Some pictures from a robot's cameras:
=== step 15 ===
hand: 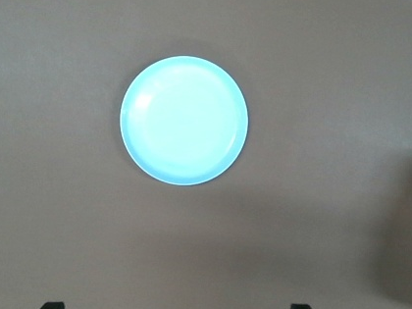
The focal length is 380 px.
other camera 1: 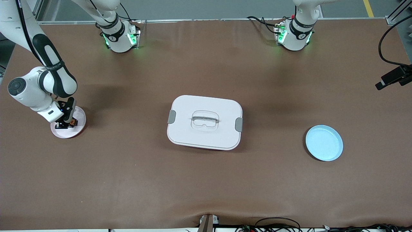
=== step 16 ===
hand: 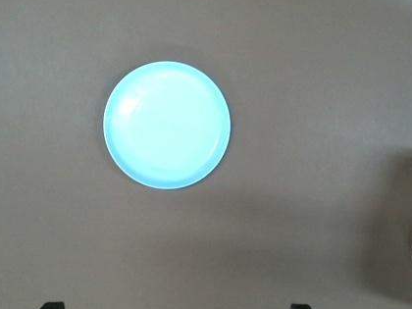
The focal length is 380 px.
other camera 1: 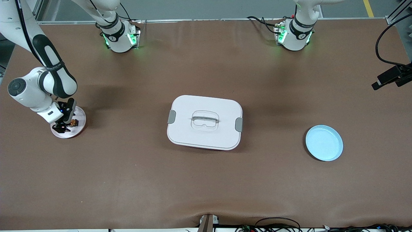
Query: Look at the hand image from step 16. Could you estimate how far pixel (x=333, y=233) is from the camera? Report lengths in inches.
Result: 24.5
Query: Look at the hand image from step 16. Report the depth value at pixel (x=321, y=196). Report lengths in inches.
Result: 24.3
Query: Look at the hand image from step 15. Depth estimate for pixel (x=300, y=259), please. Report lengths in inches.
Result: 24.0
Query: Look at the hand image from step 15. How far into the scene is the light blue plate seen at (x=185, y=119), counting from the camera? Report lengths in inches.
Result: 22.3
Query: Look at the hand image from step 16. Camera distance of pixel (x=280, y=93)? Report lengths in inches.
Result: 23.6
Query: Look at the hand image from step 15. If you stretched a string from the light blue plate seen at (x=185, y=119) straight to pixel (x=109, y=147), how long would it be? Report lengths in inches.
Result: 4.7
